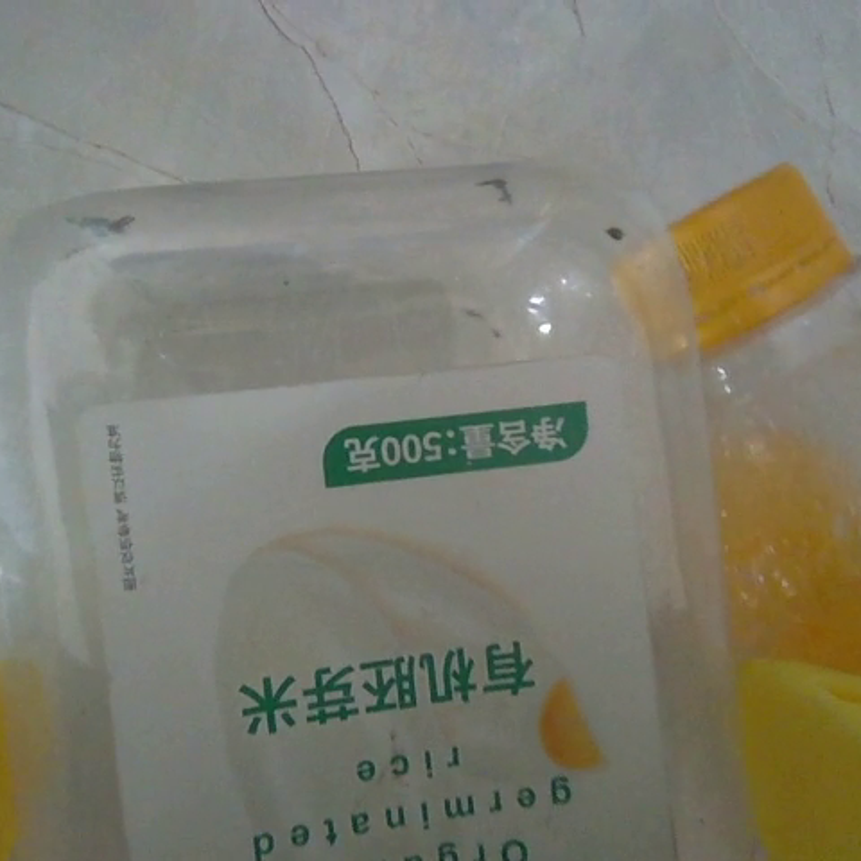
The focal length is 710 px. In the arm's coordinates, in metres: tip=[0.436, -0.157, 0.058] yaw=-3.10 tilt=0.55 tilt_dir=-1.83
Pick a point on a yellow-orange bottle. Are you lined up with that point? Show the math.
Yellow-orange bottle: pixel (836, 417)
Where the gripper would land: (383, 699)
Offset right in the image ≈ 0.099 m
Offset up in the image ≈ 0.040 m
Image right, in the arm's axes = (cos(yaw), sin(yaw)) = (cos(-3.10), sin(-3.10)) = (-0.999, -0.042)
Image up, in the arm's axes = (-sin(yaw), cos(yaw)) = (0.042, -0.999)
Move = offset right × image right + offset up × image up = 0.099 × (-0.999, -0.042) + 0.040 × (0.042, -0.999) = (-0.097, -0.044) m
Goal = tip + move = (0.436, -0.157) + (-0.097, -0.044) = (0.339, -0.201) m
Length of the move = √((-0.097)² + (-0.044)²) = 0.107 m
Lined up (within 0.02 m)? 0.107 ≥ 0.02, so no
